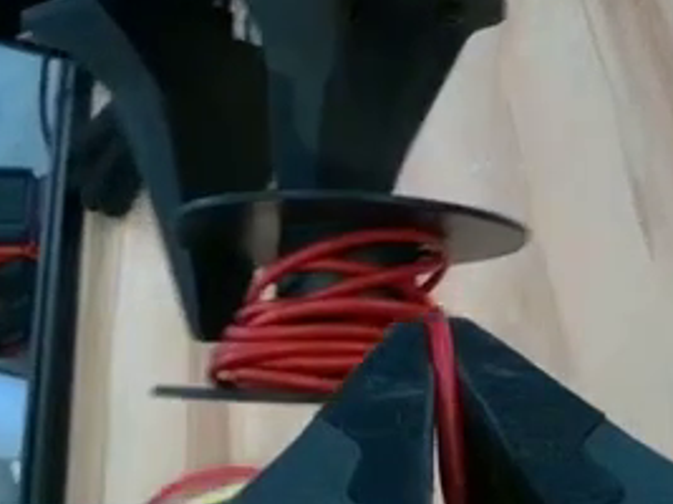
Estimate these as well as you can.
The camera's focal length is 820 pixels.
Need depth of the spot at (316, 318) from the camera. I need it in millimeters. 145 mm.
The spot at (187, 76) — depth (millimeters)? 180 mm.
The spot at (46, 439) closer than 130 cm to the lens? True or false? True.
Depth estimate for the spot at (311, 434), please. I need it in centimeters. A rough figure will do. 7 cm.
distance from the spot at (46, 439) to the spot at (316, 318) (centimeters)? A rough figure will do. 42 cm.
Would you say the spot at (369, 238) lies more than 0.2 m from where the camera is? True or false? False.
